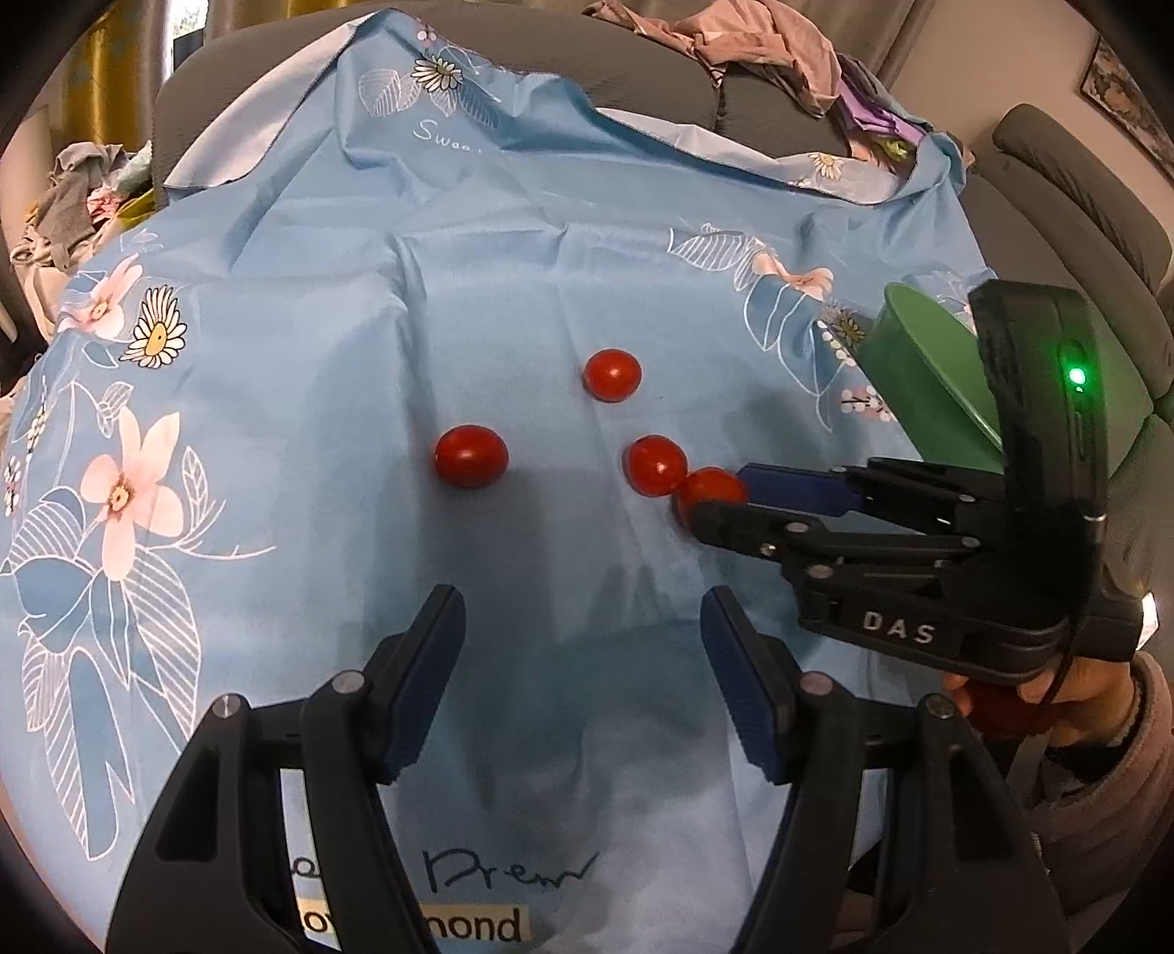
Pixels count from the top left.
Sliding the green bowl at 919,356 straight sideways out of the frame, which way is the longer trip, right or left?
left

Moving the green bowl at 919,356 the greatest distance sideways to touch a side border, which border, left or right, would it touch?
left

